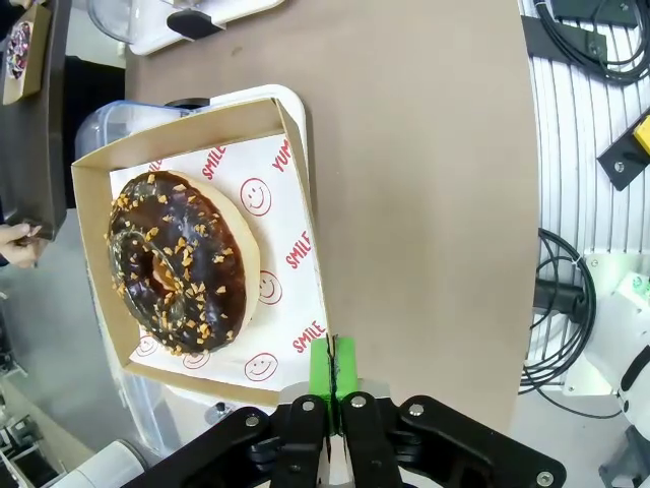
Q: i need the depth for the chocolate donut at [180, 264]
Use cm.
A: 14.9 centimetres
Q: Depth reading at pixel [392, 99] (cm)?
A: 37.8 centimetres
Q: Looking at this photo, what's the depth of pixel [255, 368] (cm)?
A: 18.3 centimetres
Q: Give the range difference of pixel [522, 128] relative to pixel [263, 165]. Use cm.
A: 17.2 centimetres
Q: Distance of pixel [28, 285] from camera < 100 centimetres? Yes or no?
A: no
Q: How far back from the lens is pixel [276, 95] (cm)?
A: 39.6 centimetres
